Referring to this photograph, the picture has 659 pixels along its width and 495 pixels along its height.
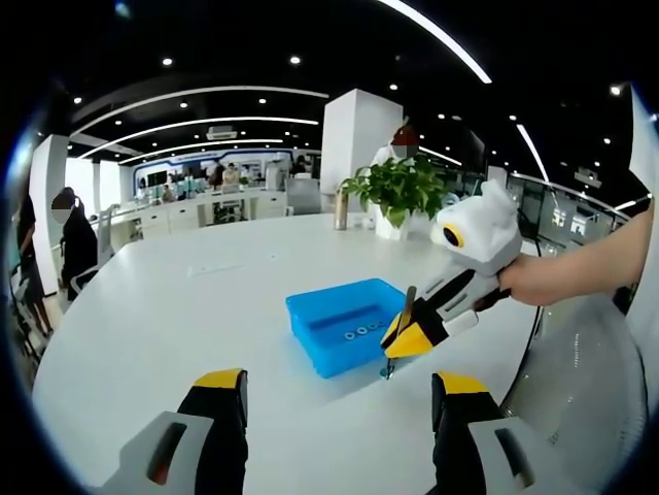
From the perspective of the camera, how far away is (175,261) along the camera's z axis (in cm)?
51.7

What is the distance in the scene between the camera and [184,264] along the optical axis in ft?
1.653

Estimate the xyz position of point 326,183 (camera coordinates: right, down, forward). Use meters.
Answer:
(-0.258, -1.410, 3.427)

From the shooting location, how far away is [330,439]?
16.2 centimetres

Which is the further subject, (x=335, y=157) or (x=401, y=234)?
(x=335, y=157)

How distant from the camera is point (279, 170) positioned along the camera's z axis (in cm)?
301.7

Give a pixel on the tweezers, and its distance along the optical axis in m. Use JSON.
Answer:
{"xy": [401, 325], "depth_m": 0.210}

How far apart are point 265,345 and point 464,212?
29.1 cm

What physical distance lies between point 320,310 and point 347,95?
11.371 ft

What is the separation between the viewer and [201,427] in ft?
0.156

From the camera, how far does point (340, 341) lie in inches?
11.62

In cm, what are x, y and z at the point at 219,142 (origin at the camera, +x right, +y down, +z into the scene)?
(-306.0, -311.1, 411.7)

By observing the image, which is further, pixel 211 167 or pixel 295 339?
pixel 211 167

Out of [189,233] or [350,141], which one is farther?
[350,141]

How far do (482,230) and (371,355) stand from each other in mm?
186

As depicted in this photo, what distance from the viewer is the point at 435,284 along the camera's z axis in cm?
23.2

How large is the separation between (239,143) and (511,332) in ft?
19.264

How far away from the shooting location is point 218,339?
0.898 feet
